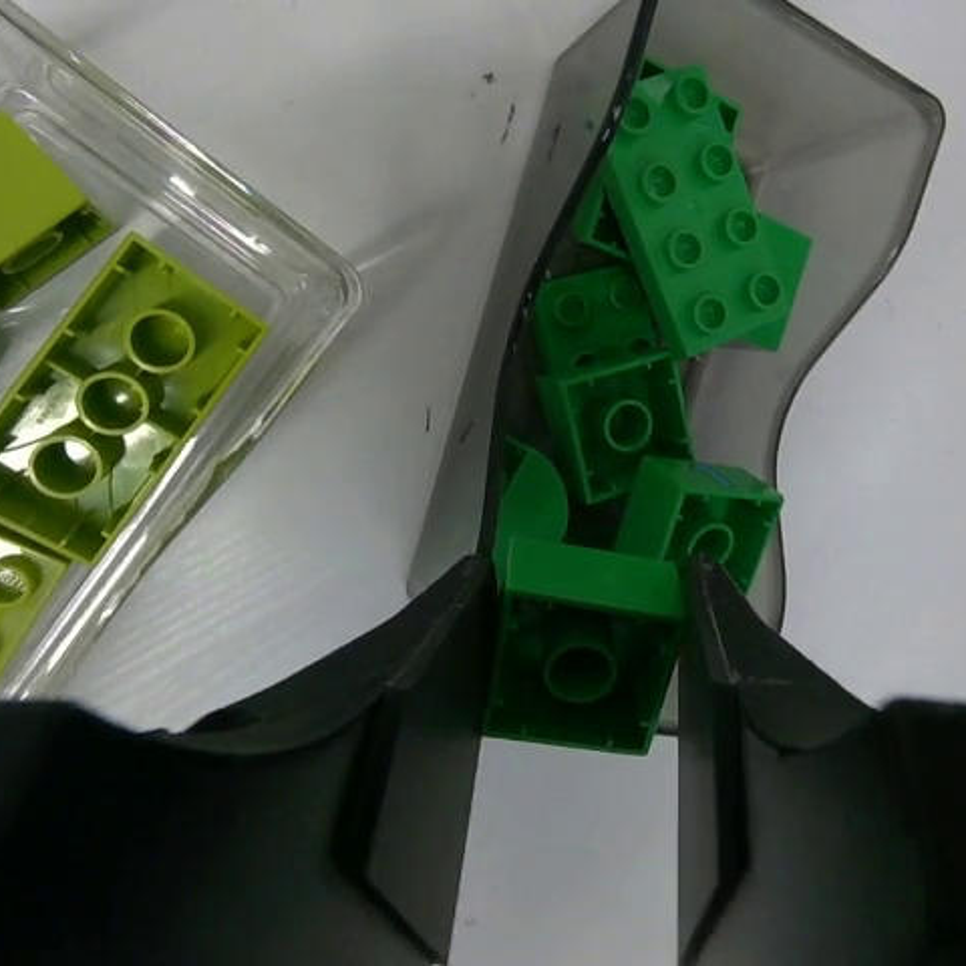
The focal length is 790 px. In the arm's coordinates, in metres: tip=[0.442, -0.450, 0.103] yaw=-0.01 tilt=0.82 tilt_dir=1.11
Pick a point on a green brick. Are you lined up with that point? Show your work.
Green brick: at (580, 645)
Where the gripper would land if lowered straight down: (567, 578)
Gap right in the image ≈ -0.005 m
Gap up in the image ≈ -0.006 m
Image right, in the arm's axes = (cos(yaw), sin(yaw)) = (cos(-0.01), sin(-0.01)) = (1.000, -0.010)
Image up, in the arm's axes = (-sin(yaw), cos(yaw)) = (0.010, 1.000)
Move = gap right · image right + gap up · image up = -0.005 · (1.000, -0.010) + (-0.006) · (0.010, 1.000) = (-0.005, -0.006) m
New position = tip + move = (0.442, -0.450) + (-0.005, -0.006) = (0.437, -0.456) m
Length of the move = √((-0.005)² + (-0.006)²) = 0.008 m
Lined up (within 0.02 m)? 0.008 < 0.02, so yes
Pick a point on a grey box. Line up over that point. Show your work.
Grey box: at (874, 222)
Where the gripper would land if lowered straight down: (567, 578)
Gap right in the image ≈ 0.088 m
Gap up in the image ≈ 0.075 m
Image right, in the arm's axes = (cos(yaw), sin(yaw)) = (cos(-0.01), sin(-0.01)) = (1.000, -0.010)
Image up, in the arm's axes = (-sin(yaw), cos(yaw)) = (0.010, 1.000)
Move = gap right · image right + gap up · image up = 0.088 · (1.000, -0.010) + 0.075 · (0.010, 1.000) = (0.089, 0.074) m
New position = tip + move = (0.442, -0.450) + (0.089, 0.074) = (0.531, -0.376) m
Length of the move = √(0.089² + 0.074²) = 0.116 m
Lined up before moving (within 0.02 m)? 0.116 ≥ 0.02, so no
